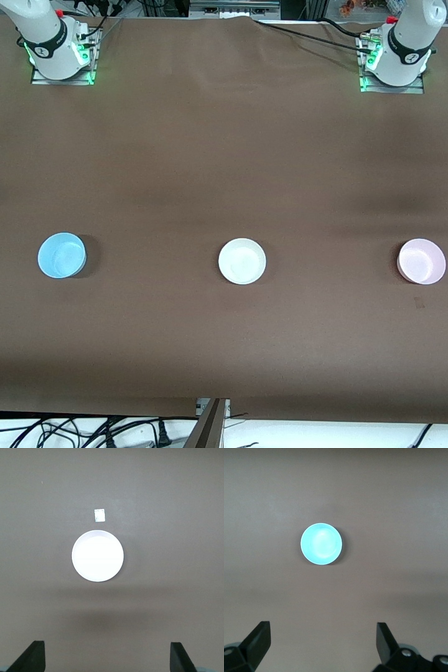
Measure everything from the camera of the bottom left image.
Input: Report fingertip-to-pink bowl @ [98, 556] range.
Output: 38.0 centimeters
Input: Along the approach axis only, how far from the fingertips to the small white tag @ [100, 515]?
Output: 37.7 centimeters
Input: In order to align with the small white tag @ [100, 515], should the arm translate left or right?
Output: left
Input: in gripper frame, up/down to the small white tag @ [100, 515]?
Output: up by 15.4 centimeters
